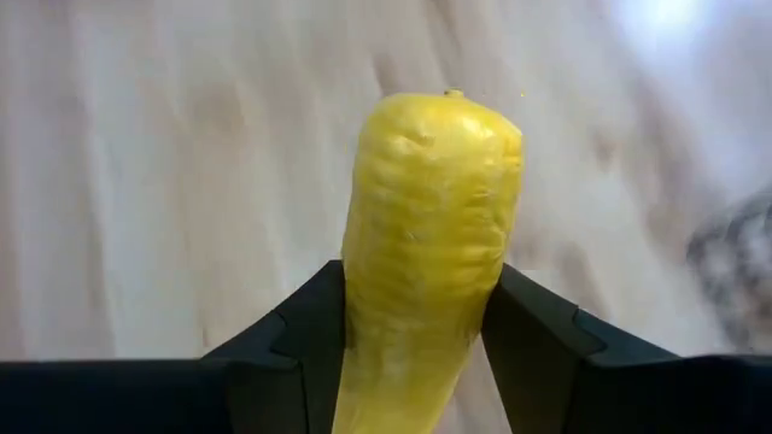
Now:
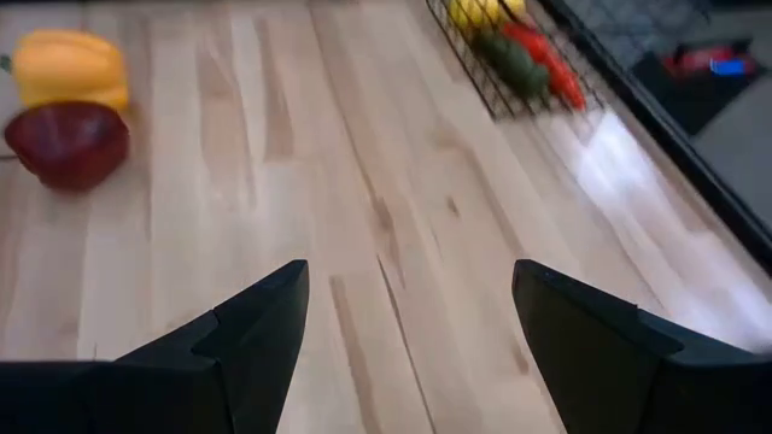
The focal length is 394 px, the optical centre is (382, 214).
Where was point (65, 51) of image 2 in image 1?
out of view
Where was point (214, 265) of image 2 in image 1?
[232, 42]
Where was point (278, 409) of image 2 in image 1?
on the gripper
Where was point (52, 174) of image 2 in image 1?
out of view
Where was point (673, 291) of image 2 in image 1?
out of view
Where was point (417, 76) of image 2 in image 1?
out of view
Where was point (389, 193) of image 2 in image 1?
out of view
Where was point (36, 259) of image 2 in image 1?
[22, 36]
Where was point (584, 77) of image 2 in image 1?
out of view
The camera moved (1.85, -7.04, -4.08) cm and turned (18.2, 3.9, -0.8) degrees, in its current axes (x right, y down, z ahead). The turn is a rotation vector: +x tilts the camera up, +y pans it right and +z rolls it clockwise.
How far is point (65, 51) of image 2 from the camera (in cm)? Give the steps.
Same point in image 1: out of view, so can't triangulate
Depth ~ 32.1 cm
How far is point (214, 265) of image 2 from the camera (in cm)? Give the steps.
Same point in image 1: (232, 42)
Lens distortion: small
Corrected for the turn = (232, 42) rotated by (-18.2, -3.9, 0.8) degrees = (216, 172)
Parallax in y = 172 - 265 = -93 px
Pixels from centre = 172 - 214 = -42 px
Depth = (focal length * move down - pixels from centre * move ahead) / parallax = (394 * (-7.04) - (-42) * (-4.08)) / (-93) = (-2773.76 - 171.36) / (-93) = -2945.12 / (-93) = 31.7 cm
